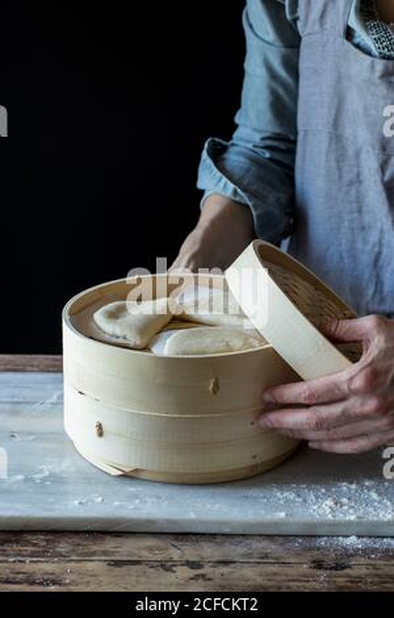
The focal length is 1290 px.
How far back from the lens is the bamboo steamer basket near x=192, y=388? Report lengths in millimetres.
=> 1060 millimeters
What's the z-distance of the spot at pixel x=388, y=426 from the camera? Report lengths in millimetres.
=> 1087 millimeters
Compared to the bamboo steamer lid near x=290, y=309, how much farther from the lens is the spot at pixel x=376, y=274? Report lengths in millimetres.
=> 318 millimeters
